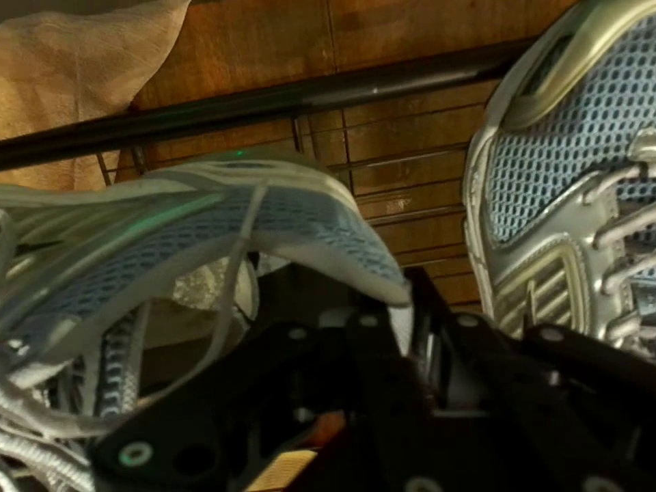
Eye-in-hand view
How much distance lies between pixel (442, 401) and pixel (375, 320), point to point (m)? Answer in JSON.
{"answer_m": 0.028}

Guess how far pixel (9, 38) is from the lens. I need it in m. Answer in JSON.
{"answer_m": 0.517}

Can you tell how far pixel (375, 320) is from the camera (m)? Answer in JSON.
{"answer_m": 0.129}

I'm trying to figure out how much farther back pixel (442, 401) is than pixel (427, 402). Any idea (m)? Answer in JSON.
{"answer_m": 0.040}

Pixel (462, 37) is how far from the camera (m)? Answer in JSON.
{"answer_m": 0.533}

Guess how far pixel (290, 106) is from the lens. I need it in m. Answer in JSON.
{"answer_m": 0.246}

